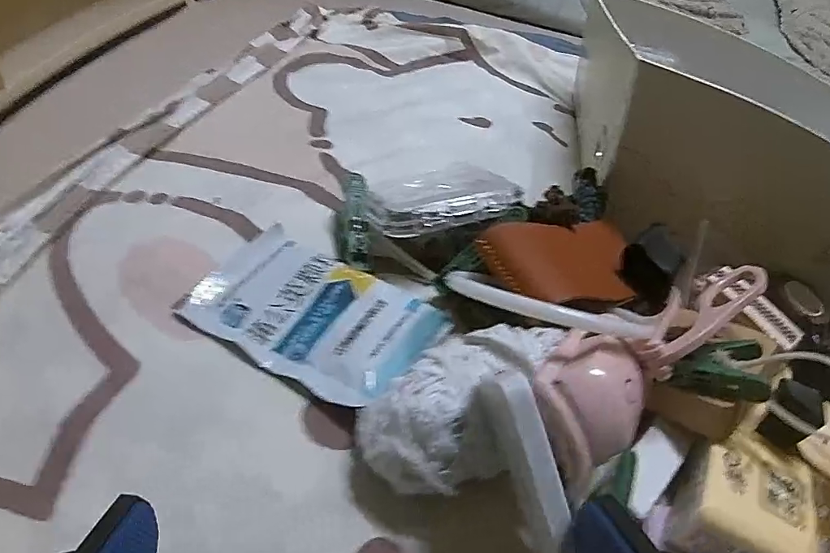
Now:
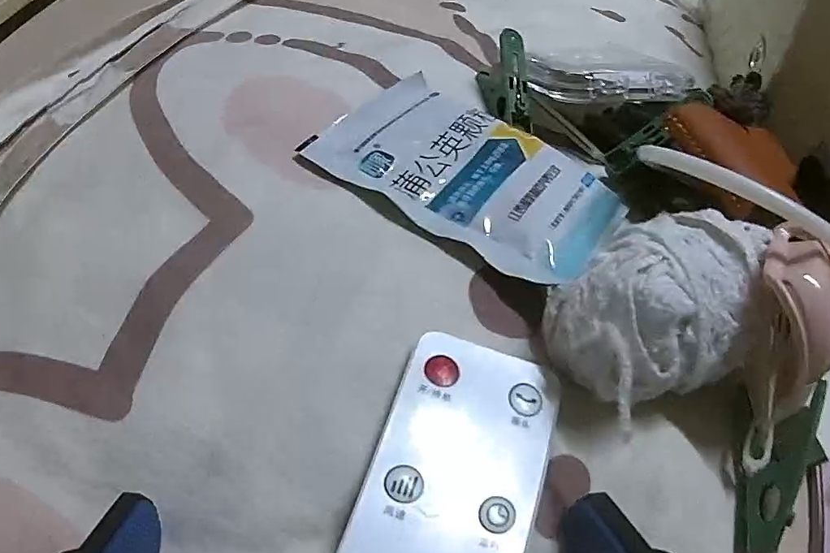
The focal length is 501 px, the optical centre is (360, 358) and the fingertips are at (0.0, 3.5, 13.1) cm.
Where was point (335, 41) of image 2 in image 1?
[213, 197]
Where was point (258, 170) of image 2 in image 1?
[144, 326]
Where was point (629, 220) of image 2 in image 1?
[455, 334]
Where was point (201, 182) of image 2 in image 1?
[101, 338]
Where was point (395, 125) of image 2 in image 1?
[253, 278]
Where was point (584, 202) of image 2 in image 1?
[406, 327]
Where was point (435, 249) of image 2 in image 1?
[277, 385]
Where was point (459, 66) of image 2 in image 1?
[318, 208]
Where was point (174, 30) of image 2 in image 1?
[84, 191]
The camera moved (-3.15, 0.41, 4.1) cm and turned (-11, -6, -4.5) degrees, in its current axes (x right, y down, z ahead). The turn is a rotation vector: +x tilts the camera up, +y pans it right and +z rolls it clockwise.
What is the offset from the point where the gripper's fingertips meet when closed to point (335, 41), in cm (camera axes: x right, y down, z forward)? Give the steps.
Same point in image 1: (213, 197)
Lens distortion: too large to triangulate
Depth ≈ 18.2 cm
Right of the camera ≈ -1.1 cm
Down from the camera ≈ -13.5 cm
Offset = (right, down, depth) − fingertips = (-1.1, -13.5, 18.2) − (0.0, 3.5, 13.1) = (-1.1, -17.0, 5.1) cm
Between the fingers? no
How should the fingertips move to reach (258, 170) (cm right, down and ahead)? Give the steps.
Same point in image 1: (144, 326)
Lens distortion: too large to triangulate
Depth ≈ 14.5 cm
Right of the camera ≈ -3.2 cm
Down from the camera ≈ -5.8 cm
Offset = (right, down, depth) − fingertips = (-3.2, -5.8, 14.5) − (0.0, 3.5, 13.1) = (-3.2, -9.3, 1.4) cm
Between the fingers? no
